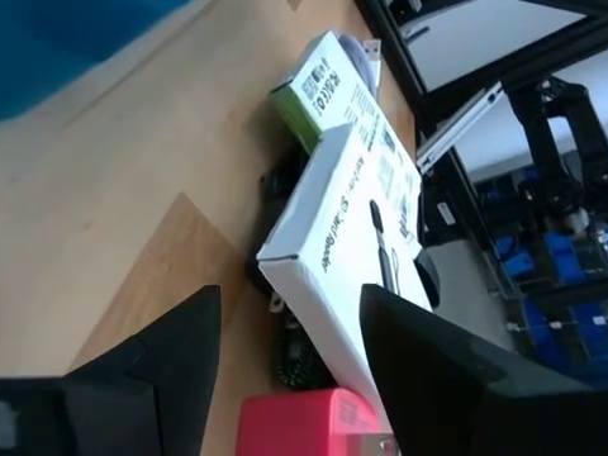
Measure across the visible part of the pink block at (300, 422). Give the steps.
Actual span: about 5.0 cm
Endpoints: (240, 422), (378, 422)
Apparent span = 378 - 240 = 138 px
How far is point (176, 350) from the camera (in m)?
0.069
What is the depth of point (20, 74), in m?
0.085
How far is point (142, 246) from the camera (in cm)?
13.8
